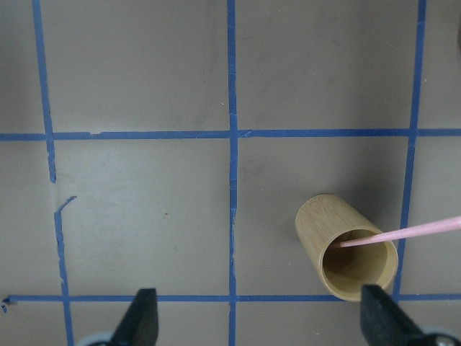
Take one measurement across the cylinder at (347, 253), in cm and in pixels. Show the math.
Actual size ≈ 13.7 cm
Endpoints: (301, 206), (379, 285)
Size in pixels = √((379 − 301)² + (285 − 206)²) = 111 px
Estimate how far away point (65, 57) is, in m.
0.424
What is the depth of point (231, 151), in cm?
44.7
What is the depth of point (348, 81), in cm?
42.9
